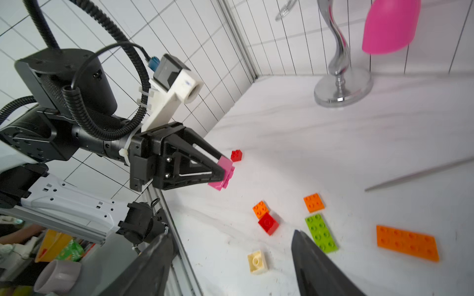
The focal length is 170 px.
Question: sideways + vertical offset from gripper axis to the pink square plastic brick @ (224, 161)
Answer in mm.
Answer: Move 10 mm to the left and 29 mm down.

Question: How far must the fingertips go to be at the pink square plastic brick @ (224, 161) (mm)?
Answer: I'd put it at 135 mm.

